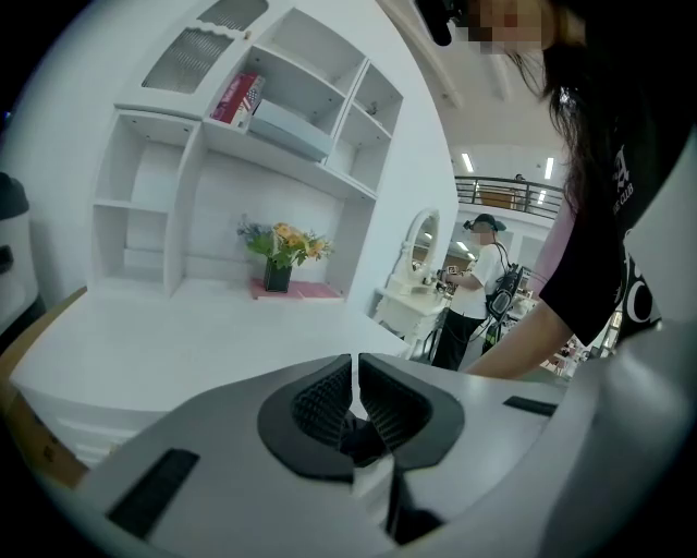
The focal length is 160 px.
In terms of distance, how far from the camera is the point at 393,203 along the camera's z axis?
3.669 feet

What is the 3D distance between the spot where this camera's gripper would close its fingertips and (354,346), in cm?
38.8

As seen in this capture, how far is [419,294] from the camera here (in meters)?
1.504

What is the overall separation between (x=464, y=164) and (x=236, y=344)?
20.809 ft

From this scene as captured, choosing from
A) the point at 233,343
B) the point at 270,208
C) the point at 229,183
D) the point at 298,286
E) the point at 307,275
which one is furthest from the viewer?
the point at 307,275

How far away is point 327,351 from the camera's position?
0.405 meters

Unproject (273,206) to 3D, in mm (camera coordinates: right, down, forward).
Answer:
(-332, -301, 644)

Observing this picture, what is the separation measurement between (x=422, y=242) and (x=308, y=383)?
179.1 cm

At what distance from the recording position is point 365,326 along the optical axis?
0.609 m

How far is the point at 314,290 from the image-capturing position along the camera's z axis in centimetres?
77.1

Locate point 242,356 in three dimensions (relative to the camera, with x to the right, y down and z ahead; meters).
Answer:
(-0.224, 0.168, 0.285)

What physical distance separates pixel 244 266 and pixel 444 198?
2.053 metres

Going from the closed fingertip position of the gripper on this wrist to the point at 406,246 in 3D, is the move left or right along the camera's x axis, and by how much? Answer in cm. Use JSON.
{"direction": "right", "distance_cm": 47.3}

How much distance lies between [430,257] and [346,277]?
4.238 feet

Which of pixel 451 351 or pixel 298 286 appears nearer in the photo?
pixel 298 286

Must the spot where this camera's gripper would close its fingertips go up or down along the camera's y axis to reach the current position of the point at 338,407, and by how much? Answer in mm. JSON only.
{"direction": "down", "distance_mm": 26}

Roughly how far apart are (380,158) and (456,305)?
1298 mm

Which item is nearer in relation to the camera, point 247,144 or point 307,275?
point 247,144

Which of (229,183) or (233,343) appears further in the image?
(229,183)

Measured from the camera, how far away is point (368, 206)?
73.3cm

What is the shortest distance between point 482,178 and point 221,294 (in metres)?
5.593

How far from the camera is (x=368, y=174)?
724mm

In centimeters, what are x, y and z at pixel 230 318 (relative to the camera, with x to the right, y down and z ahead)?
(-32.9, 11.8, 38.5)

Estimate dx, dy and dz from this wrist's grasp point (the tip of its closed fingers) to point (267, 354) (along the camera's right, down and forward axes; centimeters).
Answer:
(-19.2, 12.1, 21.1)

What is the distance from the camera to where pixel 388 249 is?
4.109ft

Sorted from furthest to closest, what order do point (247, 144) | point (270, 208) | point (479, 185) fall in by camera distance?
point (479, 185)
point (270, 208)
point (247, 144)

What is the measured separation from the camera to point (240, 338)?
33.2cm
